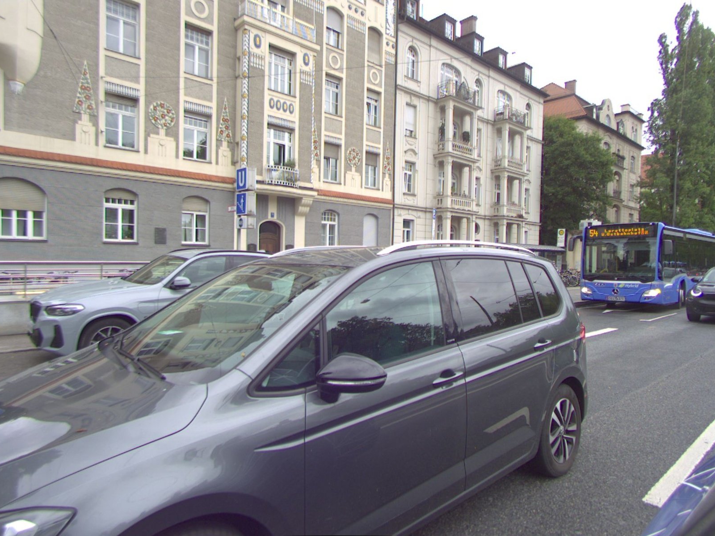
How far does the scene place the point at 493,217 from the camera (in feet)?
121

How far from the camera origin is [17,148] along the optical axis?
1537 cm

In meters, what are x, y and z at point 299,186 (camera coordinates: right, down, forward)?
(-3.00, -4.05, 22.59)

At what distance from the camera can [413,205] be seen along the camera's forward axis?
30062 mm

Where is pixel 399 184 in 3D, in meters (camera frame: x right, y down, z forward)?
(2.76, -5.33, 29.35)

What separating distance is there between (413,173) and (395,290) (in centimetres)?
2876

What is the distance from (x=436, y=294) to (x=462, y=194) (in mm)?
28766

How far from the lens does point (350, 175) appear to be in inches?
1034

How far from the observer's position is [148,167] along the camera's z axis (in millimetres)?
18357

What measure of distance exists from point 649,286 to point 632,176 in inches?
2110

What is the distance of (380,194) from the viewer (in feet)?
92.4

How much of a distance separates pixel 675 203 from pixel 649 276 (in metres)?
38.1

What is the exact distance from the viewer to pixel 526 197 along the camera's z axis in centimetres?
3830

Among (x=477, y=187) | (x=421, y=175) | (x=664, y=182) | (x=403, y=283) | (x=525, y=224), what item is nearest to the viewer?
(x=403, y=283)

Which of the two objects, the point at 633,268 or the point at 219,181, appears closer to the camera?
the point at 633,268

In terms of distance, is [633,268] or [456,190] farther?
[456,190]

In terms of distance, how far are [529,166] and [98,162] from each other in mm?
36091

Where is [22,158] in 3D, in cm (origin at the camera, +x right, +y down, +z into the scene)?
(-1205, -380, 1543)

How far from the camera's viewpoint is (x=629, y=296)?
1518 cm

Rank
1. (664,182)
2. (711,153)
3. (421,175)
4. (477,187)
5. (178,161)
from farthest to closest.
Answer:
(711,153) > (664,182) > (477,187) > (421,175) > (178,161)

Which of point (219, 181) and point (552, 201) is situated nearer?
point (219, 181)

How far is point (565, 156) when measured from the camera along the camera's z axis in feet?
136

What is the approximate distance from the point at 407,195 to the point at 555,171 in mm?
19999
